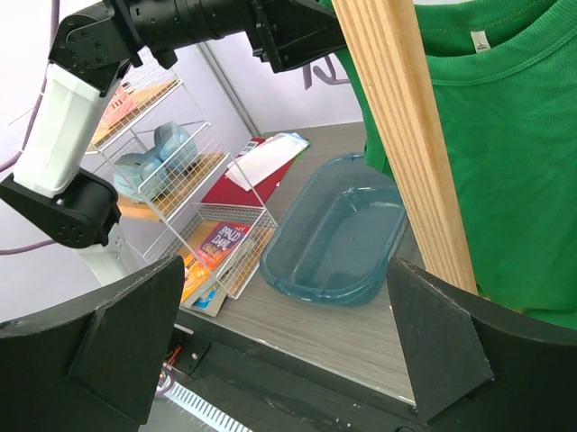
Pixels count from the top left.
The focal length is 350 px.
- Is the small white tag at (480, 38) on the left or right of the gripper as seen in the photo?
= right
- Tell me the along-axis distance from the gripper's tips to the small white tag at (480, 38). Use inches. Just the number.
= 7.2
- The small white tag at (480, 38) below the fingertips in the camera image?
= no
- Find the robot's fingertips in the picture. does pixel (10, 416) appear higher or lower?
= lower
